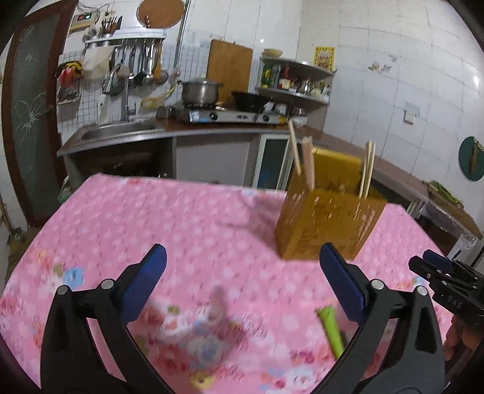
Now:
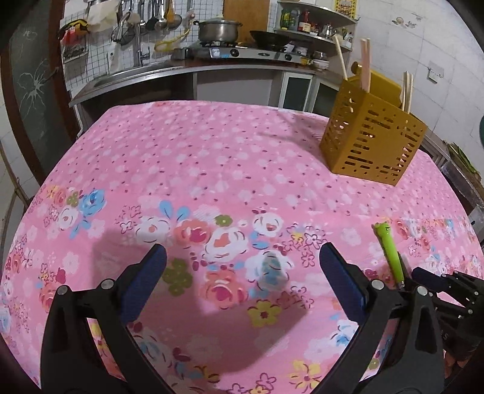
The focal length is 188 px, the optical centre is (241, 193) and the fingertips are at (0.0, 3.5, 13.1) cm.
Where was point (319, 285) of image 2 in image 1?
[251, 364]
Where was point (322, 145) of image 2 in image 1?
[276, 231]
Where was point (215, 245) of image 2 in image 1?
[166, 328]
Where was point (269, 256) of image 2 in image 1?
[208, 340]
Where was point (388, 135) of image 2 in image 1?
[339, 221]
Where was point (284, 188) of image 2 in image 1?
[229, 282]
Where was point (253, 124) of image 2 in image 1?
[212, 211]
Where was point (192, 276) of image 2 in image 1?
[149, 348]
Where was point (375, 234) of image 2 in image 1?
[317, 317]
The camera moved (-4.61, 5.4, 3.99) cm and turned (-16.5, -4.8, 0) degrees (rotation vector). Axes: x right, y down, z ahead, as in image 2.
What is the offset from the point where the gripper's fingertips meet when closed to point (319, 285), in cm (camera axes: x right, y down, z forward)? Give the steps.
In image 1: (251, 364)
Lens distortion: too large to triangulate
Depth: about 14.0 cm
Right of the camera: about 6.9 cm
Down from the camera: about 8.1 cm
Offset = (right, down, depth) - fingertips = (6.9, 8.1, 14.0) - (0.0, 3.5, 13.1) = (6.9, 4.6, 0.9) cm
Would the fingertips close on that exact spot? no
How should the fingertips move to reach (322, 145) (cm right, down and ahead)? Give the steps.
In image 1: (276, 231)
Lens distortion: too large to triangulate
Depth: about 28.9 cm
Right of the camera: about 13.8 cm
Down from the camera: about -8.1 cm
Offset = (right, down, depth) - fingertips = (13.8, -8.1, 28.9) - (0.0, 3.5, 13.1) = (13.8, -11.6, 15.8) cm
Would the fingertips close on that exact spot? no
